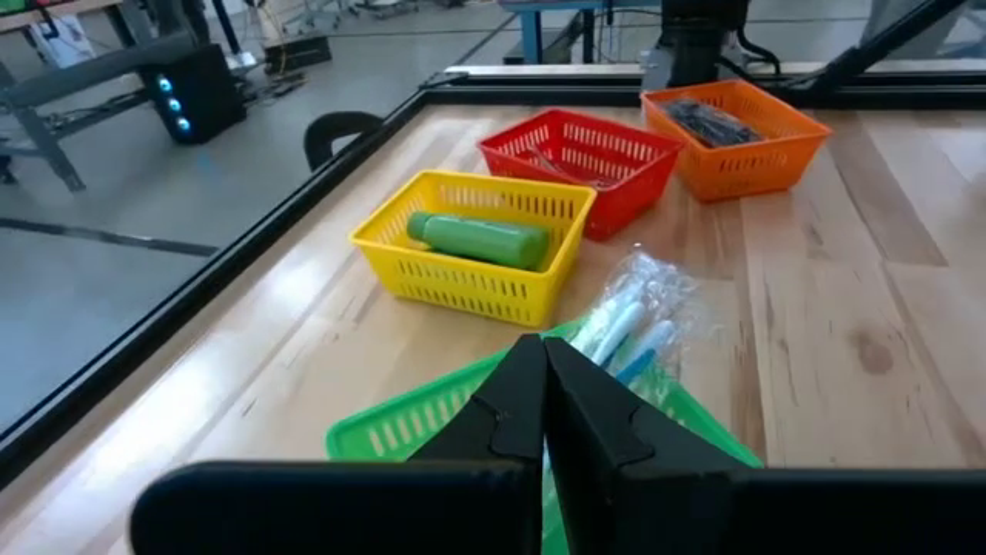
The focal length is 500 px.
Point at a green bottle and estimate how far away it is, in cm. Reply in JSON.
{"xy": [490, 241], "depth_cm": 35.2}
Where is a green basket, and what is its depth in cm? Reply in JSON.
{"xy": [381, 433], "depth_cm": 23.7}
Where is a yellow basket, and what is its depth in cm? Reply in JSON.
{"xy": [504, 293], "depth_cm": 33.2}
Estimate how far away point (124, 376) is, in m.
0.35
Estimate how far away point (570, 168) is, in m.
0.52
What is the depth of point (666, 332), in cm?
23.3
